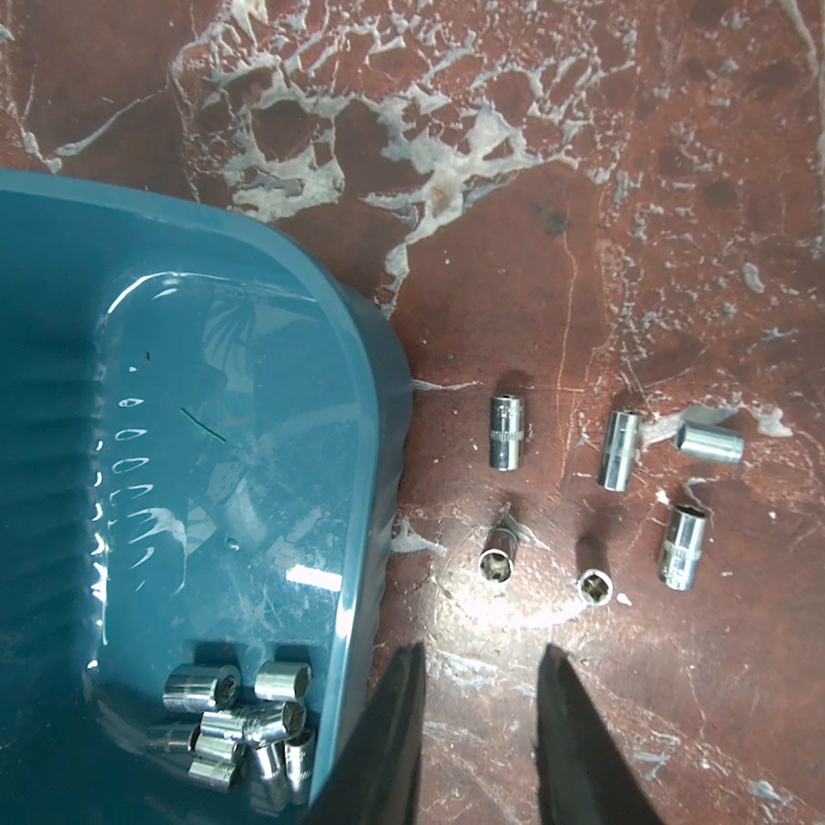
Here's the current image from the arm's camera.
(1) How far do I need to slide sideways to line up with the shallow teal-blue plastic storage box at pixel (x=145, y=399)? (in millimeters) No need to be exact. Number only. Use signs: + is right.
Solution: -147
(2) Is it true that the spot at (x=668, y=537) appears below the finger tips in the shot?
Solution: no
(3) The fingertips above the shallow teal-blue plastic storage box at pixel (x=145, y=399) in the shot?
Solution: no
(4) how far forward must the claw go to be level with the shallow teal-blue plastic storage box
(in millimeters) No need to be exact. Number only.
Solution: 119
